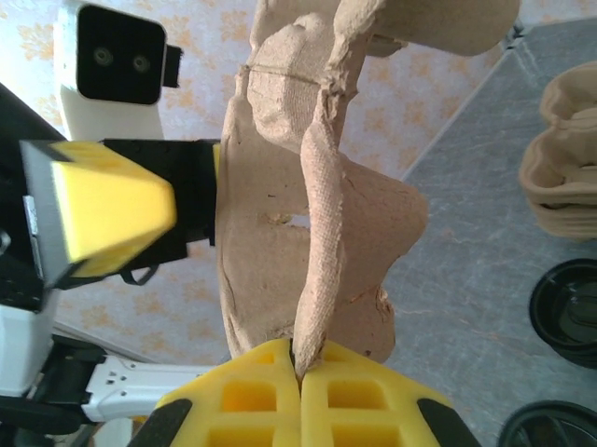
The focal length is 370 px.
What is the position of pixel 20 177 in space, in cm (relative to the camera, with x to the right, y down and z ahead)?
(-16.6, -2.5, 21.2)

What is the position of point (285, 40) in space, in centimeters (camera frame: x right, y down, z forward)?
(-0.4, -4.9, 9.9)

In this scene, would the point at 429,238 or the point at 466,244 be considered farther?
the point at 429,238

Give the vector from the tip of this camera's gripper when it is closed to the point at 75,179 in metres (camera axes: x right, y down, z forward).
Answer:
(-0.073, -0.048, 0.021)

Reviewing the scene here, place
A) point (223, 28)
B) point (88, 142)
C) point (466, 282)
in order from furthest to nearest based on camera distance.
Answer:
point (223, 28) > point (466, 282) > point (88, 142)

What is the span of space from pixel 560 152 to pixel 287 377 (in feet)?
1.468

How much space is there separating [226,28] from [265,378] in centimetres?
62.8

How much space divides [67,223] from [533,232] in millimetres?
511

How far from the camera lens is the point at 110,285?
67.5cm

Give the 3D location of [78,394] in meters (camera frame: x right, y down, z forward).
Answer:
(-0.258, 0.201, 0.417)

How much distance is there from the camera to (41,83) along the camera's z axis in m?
0.555

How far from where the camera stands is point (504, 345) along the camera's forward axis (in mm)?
415

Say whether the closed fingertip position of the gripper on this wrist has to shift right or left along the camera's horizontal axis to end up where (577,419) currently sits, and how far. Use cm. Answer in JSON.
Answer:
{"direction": "right", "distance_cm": 18.4}

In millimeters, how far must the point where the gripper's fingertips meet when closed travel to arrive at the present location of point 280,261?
52

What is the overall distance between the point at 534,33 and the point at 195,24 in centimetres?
62.0

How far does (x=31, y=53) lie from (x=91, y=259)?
1.955ft

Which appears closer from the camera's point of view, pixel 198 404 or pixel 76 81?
pixel 198 404

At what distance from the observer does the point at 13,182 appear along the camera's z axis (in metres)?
0.211

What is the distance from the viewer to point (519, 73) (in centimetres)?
64.9

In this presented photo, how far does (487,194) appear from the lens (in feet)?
1.812

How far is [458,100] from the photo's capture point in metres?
0.792

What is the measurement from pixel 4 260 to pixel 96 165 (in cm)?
17.3

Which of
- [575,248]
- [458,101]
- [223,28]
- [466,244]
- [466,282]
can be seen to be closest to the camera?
[575,248]

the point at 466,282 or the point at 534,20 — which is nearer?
the point at 466,282

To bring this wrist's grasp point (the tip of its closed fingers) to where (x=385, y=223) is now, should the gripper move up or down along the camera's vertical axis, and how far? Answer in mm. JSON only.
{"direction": "up", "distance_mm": 34}

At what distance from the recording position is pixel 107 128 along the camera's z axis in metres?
0.187

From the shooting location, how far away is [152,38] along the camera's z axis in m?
0.185
